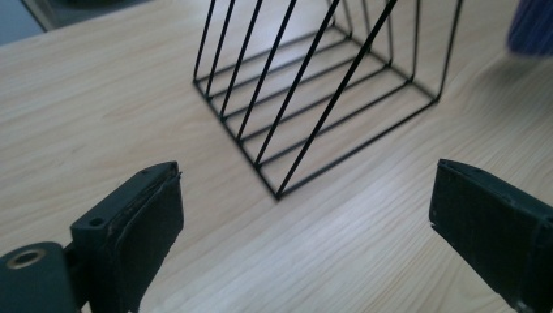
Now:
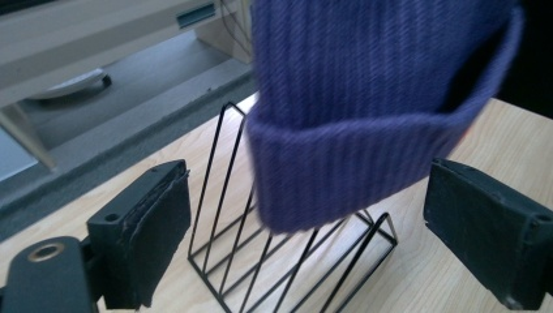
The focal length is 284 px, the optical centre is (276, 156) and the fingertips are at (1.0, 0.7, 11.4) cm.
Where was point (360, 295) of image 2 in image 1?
[386, 139]
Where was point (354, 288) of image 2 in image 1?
[380, 132]
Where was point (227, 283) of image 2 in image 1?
[228, 109]
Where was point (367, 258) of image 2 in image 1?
[400, 109]
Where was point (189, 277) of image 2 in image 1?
[191, 99]
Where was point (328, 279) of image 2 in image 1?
[347, 121]
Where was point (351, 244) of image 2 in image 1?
[384, 93]
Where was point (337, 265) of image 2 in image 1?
[363, 109]
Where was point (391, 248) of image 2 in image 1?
[431, 104]
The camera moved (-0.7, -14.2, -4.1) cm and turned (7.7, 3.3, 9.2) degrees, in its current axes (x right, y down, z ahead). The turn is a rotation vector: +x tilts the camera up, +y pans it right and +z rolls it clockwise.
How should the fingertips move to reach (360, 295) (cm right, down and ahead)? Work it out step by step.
Match in image 1: (386, 139)
Lens distortion: small
With the camera's turn undone = (386, 139) rotated by (-7.7, -3.3, -9.2) degrees = (366, 161)
Disparity in y = 161 - 295 = -134 px
Pixels from centre = 161 - 156 = 5 px
Depth = (focal length * move down - pixels from centre * move ahead) / disparity = (284 * (-14.2) - 5 * (-4.1)) / (-134) = (-4032.8 - (-20.5)) / (-134) = -4012.3 / (-134) = 29.9 cm
Right of the camera = (x - centre x) * depth / focal length = (360 - 276) * 29.9 / 284 = 8.8 cm
Down from the camera = (y - centre y) * depth / focal length = (295 - 156) * 29.9 / 284 = 14.6 cm
Offset = (right, down, depth) - fingertips = (8.8, 14.6, 29.9) - (1.0, 0.7, 11.4) = (7.8, 13.9, 18.5) cm
Would closing now pinch that exact spot? no
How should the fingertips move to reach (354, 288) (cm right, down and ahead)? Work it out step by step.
Match in image 1: (380, 132)
Lens distortion: small
With the camera's turn undone = (380, 132) rotated by (-7.7, -3.3, -9.2) degrees = (359, 156)
Disparity in y = 156 - 288 = -132 px
Pixels from centre = 156 - 156 = 0 px
Depth = (focal length * move down - pixels from centre * move ahead) / disparity = (284 * (-14.2) - 0 * (-4.1)) / (-132) = (-4032.8 - 0) / (-132) = -4032.8 / (-132) = 30.6 cm
Right of the camera = (x - centre x) * depth / focal length = (354 - 276) * 30.6 / 284 = 8.4 cm
Down from the camera = (y - centre y) * depth / focal length = (288 - 156) * 30.6 / 284 = 14.2 cm
Offset = (right, down, depth) - fingertips = (8.4, 14.2, 30.6) - (1.0, 0.7, 11.4) = (7.4, 13.5, 19.2) cm
Would closing now pinch that exact spot? no
